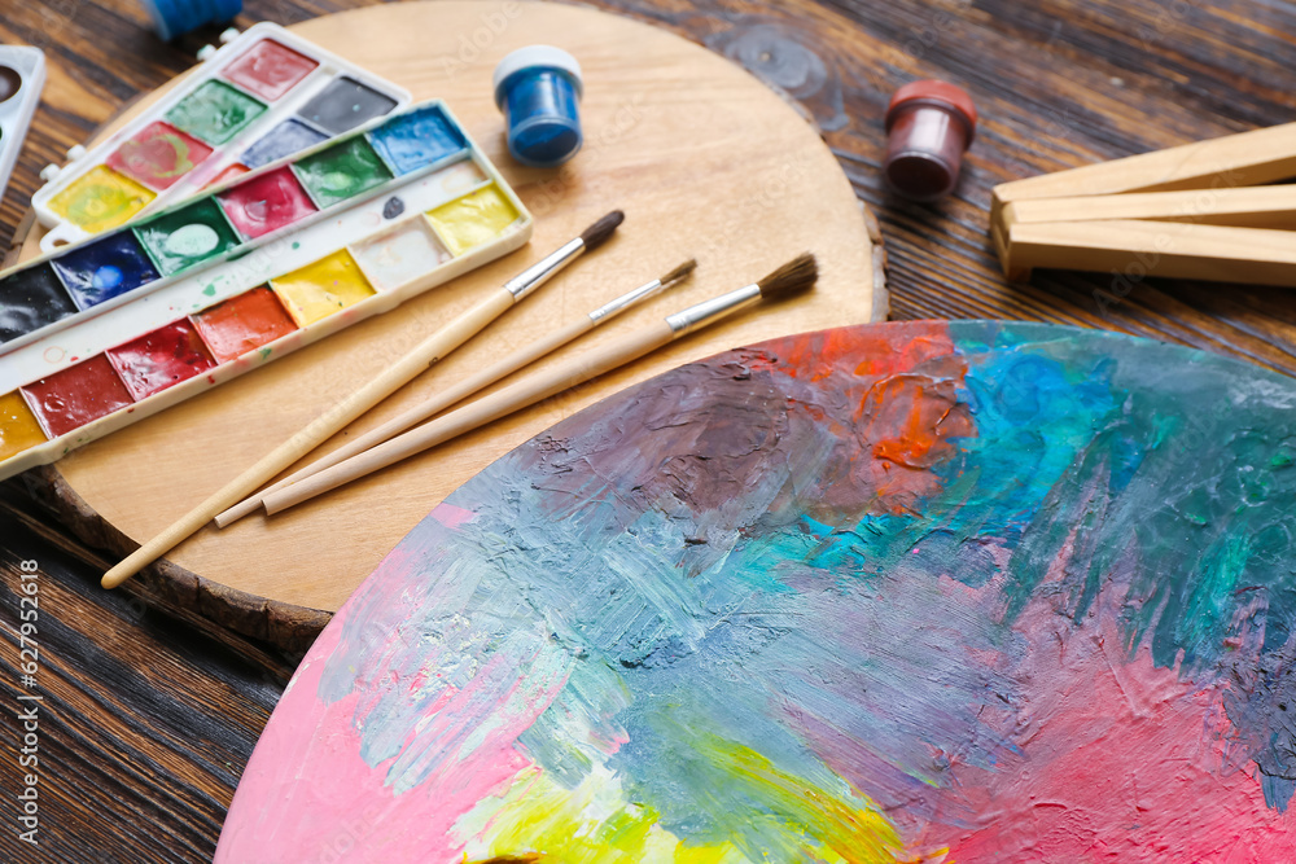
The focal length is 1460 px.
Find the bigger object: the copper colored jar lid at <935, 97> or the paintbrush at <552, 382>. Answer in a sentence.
Setting the copper colored jar lid at <935, 97> against the paintbrush at <552, 382>, the bigger one is the paintbrush.
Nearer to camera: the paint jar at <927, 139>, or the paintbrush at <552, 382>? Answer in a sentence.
Of the paint jar at <927, 139> and the paintbrush at <552, 382>, the camera is closer to the paintbrush.
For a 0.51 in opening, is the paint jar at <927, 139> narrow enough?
no
